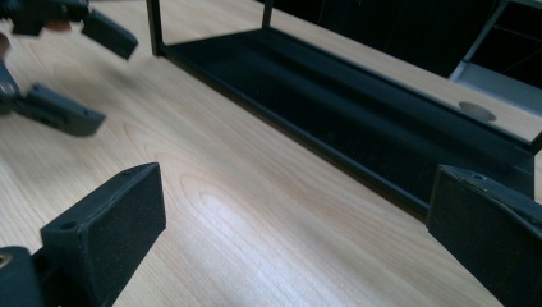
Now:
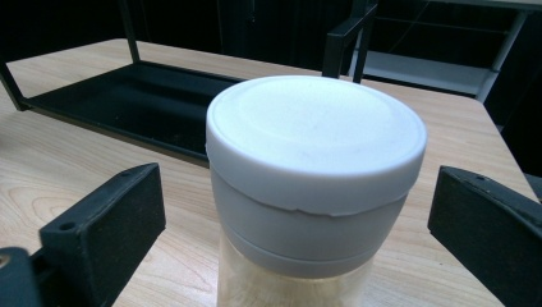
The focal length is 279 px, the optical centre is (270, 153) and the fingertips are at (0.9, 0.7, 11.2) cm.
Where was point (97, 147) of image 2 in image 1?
[238, 123]
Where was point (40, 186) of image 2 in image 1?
[185, 158]
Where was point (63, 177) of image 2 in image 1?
[207, 153]
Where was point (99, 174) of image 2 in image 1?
[244, 160]
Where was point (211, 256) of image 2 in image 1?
out of view
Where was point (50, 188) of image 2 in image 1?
[196, 165]
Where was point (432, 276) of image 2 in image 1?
out of view
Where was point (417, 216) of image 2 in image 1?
out of view
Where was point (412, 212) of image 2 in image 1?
out of view
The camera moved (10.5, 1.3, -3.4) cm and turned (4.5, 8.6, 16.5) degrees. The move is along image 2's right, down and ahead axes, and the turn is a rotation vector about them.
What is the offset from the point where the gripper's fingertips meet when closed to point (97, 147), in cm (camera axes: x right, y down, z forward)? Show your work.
In image 1: (238, 123)
Lens distortion: small
With the camera's turn undone = (238, 123) rotated by (-4.5, -8.6, -16.5) degrees = (191, 161)
Shift in x = 191 − 97 = 94 px
Pixels from centre = 191 − 270 = -79 px
Depth = (focal length × move right − pixels from centre × move ahead) ÷ shift = (279 × 10.5 − (-79) × (-3.4)) ÷ 94 = (2929.5 − 268.6) ÷ 94 = 2660.9 ÷ 94 = 28.3 cm
Right of the camera ≈ -17.7 cm
Down from the camera ≈ -0.6 cm
Offset = (right, down, depth) − fingertips = (-17.7, -0.6, 28.3) − (0.9, 0.7, 11.2) = (-18.6, -1.3, 17.1) cm
Would closing now pinch that exact spot? no
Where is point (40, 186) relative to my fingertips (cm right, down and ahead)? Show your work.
In image 1: (185, 158)
Lens distortion: small
With the camera's turn undone = (185, 158) rotated by (-4.5, -8.6, -16.5) degrees = (145, 213)
Shift in x = 145 − 40 = 105 px
Pixels from centre = 145 − 270 = -125 px
Depth = (focal length × move right − pixels from centre × move ahead) ÷ shift = (279 × 10.5 − (-125) × (-3.4)) ÷ 105 = (2929.5 − 425) ÷ 105 = 2504.5 ÷ 105 = 23.9 cm
Right of the camera ≈ -20.0 cm
Down from the camera ≈ 2.8 cm
Offset = (right, down, depth) − fingertips = (-20.0, 2.8, 23.9) − (0.9, 0.7, 11.2) = (-20.9, 2.1, 12.7) cm
Would closing now pinch that exact spot? no
